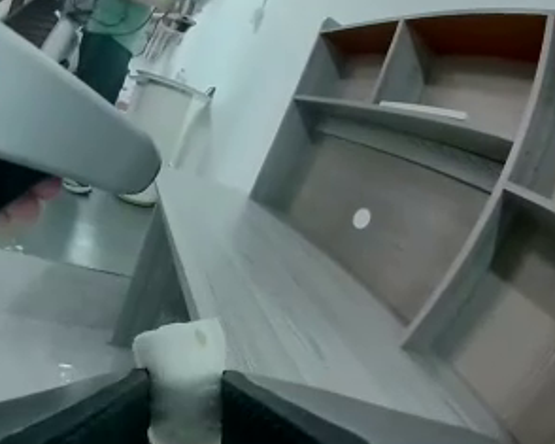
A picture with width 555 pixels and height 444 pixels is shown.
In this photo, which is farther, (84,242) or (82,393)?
(84,242)

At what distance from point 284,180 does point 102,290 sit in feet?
2.434

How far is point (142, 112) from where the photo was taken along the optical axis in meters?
1.402

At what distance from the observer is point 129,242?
1.126 metres

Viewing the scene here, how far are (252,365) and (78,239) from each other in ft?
3.388

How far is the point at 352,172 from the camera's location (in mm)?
773

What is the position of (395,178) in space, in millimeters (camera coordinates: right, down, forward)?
(270, -97, 666)

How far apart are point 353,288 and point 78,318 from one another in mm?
952

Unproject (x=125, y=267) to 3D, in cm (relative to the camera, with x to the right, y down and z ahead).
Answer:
(-55.8, 17.2, 94.8)

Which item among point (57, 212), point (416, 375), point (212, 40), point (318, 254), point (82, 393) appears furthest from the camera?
point (212, 40)

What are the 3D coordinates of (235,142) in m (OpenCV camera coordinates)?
(-0.207, -0.414, 1.458)

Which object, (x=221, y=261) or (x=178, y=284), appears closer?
(x=221, y=261)

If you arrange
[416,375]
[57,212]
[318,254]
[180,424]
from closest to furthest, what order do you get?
1. [180,424]
2. [416,375]
3. [318,254]
4. [57,212]

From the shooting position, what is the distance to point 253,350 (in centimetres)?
25.5

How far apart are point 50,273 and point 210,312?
83.7 cm

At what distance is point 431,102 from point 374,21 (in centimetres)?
22.7

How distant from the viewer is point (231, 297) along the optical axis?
32.0 centimetres

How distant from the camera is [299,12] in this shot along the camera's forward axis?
120.8 cm

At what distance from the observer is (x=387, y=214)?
0.661 m

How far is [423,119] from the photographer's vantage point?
0.500 meters

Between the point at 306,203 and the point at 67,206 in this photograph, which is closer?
the point at 306,203

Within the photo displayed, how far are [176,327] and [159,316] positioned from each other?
95.4 centimetres

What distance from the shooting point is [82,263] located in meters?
0.822
